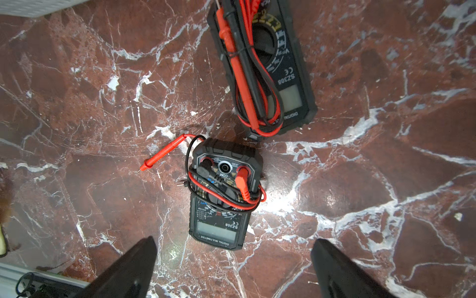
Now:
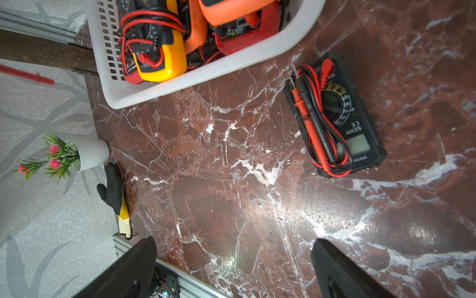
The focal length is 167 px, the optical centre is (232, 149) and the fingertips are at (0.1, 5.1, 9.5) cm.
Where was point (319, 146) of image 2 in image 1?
[246, 95]
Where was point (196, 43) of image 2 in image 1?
out of view
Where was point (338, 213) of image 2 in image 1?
[271, 183]
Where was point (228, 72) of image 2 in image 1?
out of view
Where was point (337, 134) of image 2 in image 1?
[267, 80]
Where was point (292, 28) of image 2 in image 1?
out of view
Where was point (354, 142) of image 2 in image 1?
[287, 94]
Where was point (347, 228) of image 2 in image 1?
[280, 198]
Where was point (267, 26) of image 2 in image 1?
out of view
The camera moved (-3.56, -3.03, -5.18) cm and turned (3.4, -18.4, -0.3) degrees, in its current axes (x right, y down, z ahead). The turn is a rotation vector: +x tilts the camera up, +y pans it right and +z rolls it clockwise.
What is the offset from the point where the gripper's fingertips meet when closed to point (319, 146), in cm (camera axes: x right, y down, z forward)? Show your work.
In image 1: (246, 95)
Lens distortion: small
Without the rotation = (246, 95) rotated by (-3.4, 18.4, 0.3) degrees = (303, 102)
Shift in y = 102 − 146 = -44 px
Pixels from centre = 102 − 149 = -47 px
Depth = (focal length × move down − pixels from centre × move ahead) / shift = (167 × (-3.03) − (-47) × (-5.18)) / (-44) = (-506.01 − 243.46) / (-44) = -749.47 / (-44) = 17.0 cm
Right of the camera = (x − centre x) × depth / focal length = (319 − 232) × 17.0 / 167 = 8.9 cm
Down from the camera = (y − centre y) × depth / focal length = (146 − 149) × 17.0 / 167 = -0.3 cm
Offset = (right, down, depth) − fingertips = (8.9, -0.3, 17.0) − (0.1, 5.1, 9.5) = (8.8, -5.4, 7.5) cm
Would closing now pinch that exact spot? no
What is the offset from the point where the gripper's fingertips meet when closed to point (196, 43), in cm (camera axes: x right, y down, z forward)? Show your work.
In image 1: out of view, so can't triangulate
Depth ≈ 20.7 cm
Right of the camera ≈ -4.5 cm
Down from the camera ≈ -12.3 cm
Offset = (right, down, depth) − fingertips = (-4.5, -12.3, 20.7) − (0.1, 5.1, 9.5) = (-4.6, -17.4, 11.2) cm
Would closing now pinch that exact spot? no
